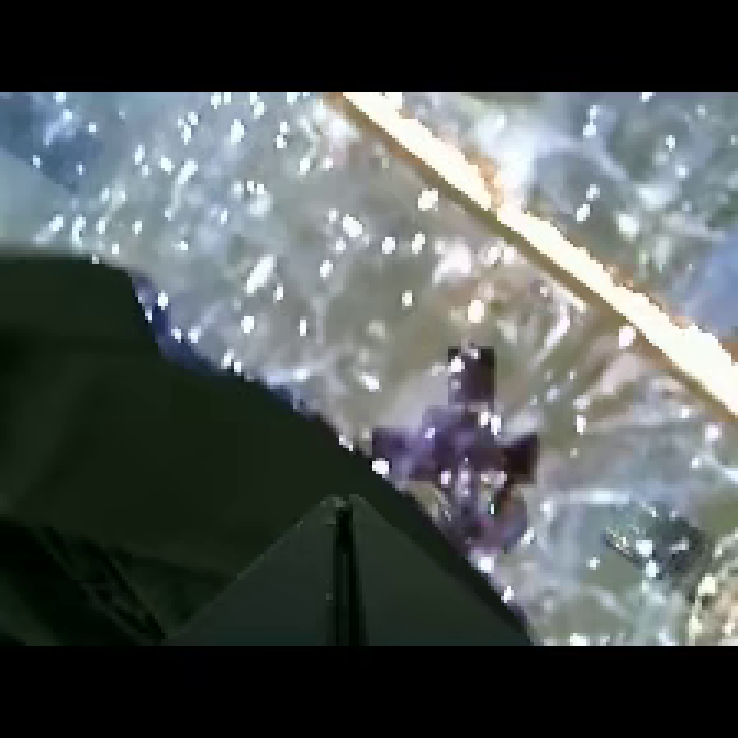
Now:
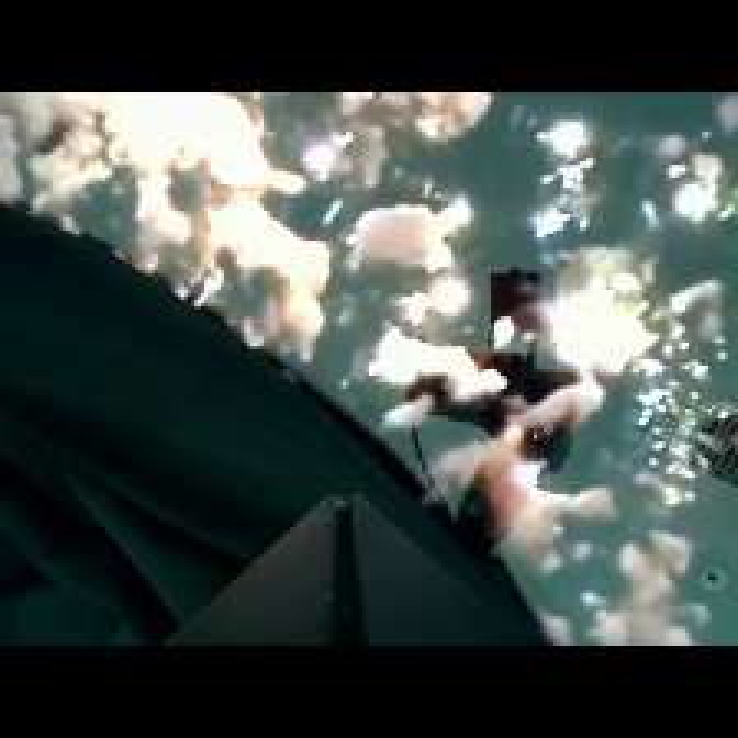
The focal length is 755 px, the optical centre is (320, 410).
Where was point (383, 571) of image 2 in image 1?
on the gripper
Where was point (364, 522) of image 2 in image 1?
on the gripper
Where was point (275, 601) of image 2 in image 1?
on the gripper
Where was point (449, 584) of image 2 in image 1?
on the gripper
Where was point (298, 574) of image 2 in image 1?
on the gripper
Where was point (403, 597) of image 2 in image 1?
on the gripper
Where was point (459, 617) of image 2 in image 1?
on the gripper
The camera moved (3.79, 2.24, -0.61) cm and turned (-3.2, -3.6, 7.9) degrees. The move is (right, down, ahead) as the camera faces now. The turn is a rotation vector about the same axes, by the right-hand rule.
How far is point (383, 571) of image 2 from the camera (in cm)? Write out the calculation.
In image 1: it moves with the camera, so can't triangulate
Depth ≈ 12.6 cm
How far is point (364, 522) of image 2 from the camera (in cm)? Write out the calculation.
In image 1: it moves with the camera, so can't triangulate
Depth ≈ 15.0 cm
